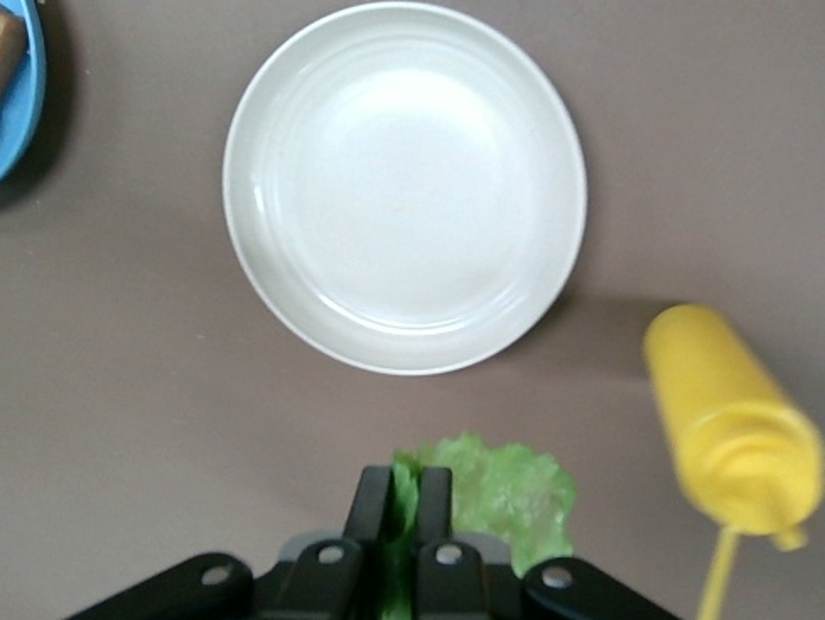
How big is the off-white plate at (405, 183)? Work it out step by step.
Real size ≈ 19.7 cm
Opposite edges: (272, 56), (536, 320)
Apparent size = √((536 − 272)² + (320 − 56)²) = 373 px
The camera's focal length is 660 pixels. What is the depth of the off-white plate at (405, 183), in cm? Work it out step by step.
Distance = focal length × real size / apparent size = 660 × 19.7 / 373 = 34.9 cm
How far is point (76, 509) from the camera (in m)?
0.470
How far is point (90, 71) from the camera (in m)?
0.394
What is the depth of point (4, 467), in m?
0.475
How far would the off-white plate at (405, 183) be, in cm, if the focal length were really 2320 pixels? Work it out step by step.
Distance = focal length × real size / apparent size = 2320 × 19.7 / 373 = 122.5 cm
